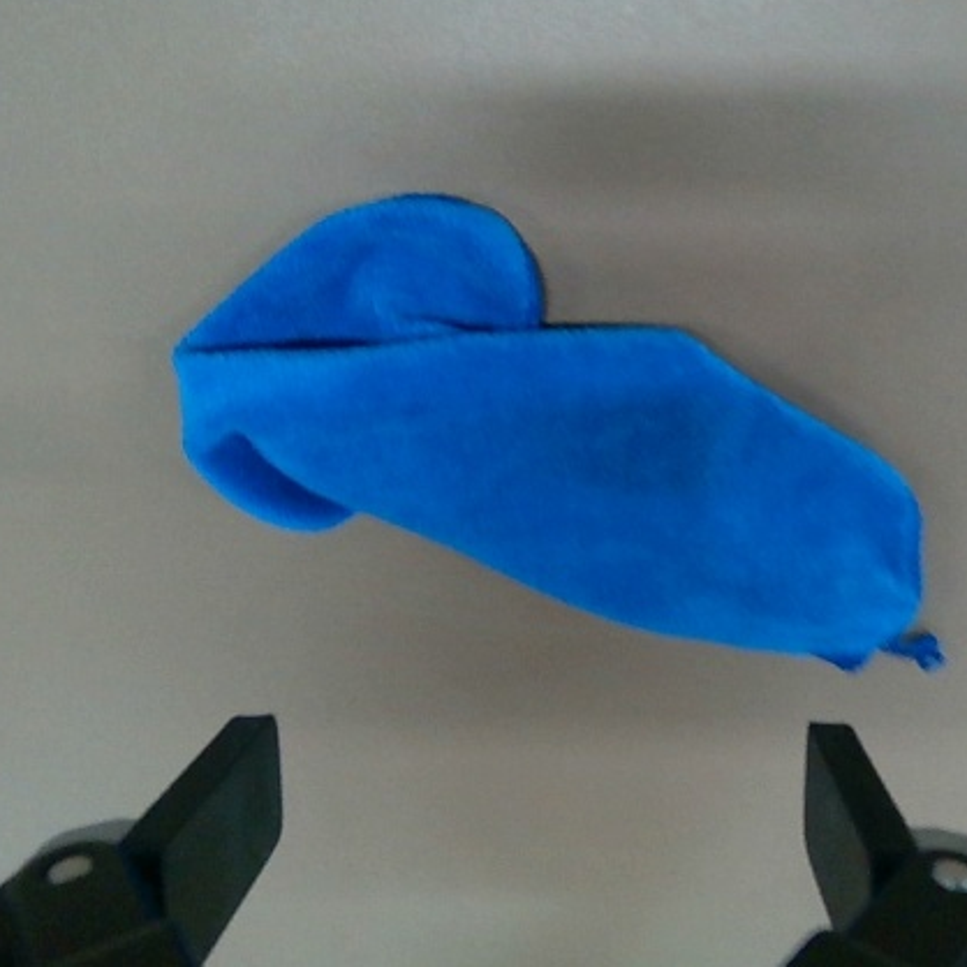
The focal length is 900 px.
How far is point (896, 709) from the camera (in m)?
0.380
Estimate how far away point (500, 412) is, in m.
0.308
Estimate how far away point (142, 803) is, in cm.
40.9
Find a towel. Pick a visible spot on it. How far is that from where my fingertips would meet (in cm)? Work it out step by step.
Where the fingertips would meet: pixel (550, 741), depth ≈ 16.4 cm
Towel: pixel (385, 375), depth ≈ 30.0 cm
Ahead = object depth - fingertip depth = 30.0 - 16.4 = 13.6 cm
Right of the fingertips ≈ -6.4 cm
Down from the fingertips ≈ -7.3 cm
Total distance = sqrt(ahead^2 + right^2 + down^2) = sqrt(13.6^2 + (-6.4)^2 + (-7.3)^2) = 16.7 cm
